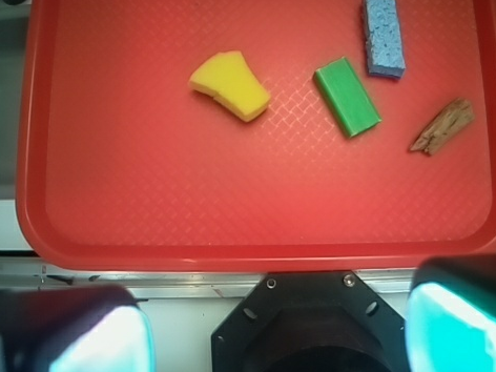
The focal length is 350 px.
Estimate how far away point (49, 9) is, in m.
0.29
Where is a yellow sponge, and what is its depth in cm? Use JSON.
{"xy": [229, 85], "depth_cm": 27.0}
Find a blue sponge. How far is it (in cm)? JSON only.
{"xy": [381, 34], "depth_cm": 28.6}
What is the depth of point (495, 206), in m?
0.28
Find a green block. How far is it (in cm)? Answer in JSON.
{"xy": [347, 96], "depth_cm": 28.2}
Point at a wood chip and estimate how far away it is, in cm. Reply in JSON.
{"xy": [443, 127], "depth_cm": 28.2}
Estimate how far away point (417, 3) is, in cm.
30.8
